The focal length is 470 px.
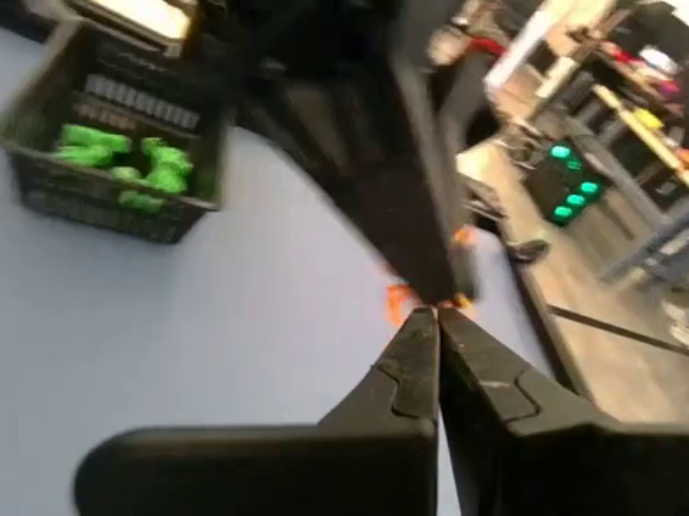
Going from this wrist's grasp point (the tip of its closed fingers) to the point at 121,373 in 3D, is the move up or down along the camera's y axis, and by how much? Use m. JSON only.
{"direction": "down", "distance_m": 0.039}

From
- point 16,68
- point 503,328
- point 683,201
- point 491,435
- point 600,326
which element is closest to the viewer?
point 491,435

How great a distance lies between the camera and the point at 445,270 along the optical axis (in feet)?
0.388

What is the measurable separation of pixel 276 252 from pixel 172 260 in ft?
0.252

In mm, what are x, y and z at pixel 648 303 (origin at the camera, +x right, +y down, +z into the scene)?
(2188, 326, 3173)

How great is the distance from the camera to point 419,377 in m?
0.070

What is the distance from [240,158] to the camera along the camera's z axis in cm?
41.1

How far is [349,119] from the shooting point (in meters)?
0.125

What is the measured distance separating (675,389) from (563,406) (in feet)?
10.235

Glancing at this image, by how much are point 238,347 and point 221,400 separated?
0.118ft

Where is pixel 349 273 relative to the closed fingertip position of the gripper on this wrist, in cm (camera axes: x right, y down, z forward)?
(-1.5, -0.6, 27.3)

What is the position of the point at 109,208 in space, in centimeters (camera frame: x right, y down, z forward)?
(-13.2, -2.8, 27.3)

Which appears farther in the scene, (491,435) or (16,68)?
(16,68)

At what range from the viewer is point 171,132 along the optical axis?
0.379 meters

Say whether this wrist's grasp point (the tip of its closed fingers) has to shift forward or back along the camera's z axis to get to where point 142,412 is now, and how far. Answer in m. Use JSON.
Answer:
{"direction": "forward", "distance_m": 0.125}

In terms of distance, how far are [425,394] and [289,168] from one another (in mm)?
393

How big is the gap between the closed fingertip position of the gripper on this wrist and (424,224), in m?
0.030

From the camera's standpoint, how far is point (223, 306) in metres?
0.298

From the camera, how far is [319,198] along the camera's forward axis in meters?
0.431

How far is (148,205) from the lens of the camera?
27.3 cm

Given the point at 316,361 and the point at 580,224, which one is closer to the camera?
the point at 316,361

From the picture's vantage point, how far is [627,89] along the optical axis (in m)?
3.270

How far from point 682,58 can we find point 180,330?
4.179 m

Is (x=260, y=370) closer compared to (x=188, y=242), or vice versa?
(x=260, y=370)

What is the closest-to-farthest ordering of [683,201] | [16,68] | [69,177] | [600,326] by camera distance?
[69,177] < [16,68] < [600,326] < [683,201]

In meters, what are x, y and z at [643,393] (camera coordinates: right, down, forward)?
(1.537, 0.698, 2.263)

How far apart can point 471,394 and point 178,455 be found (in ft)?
0.155
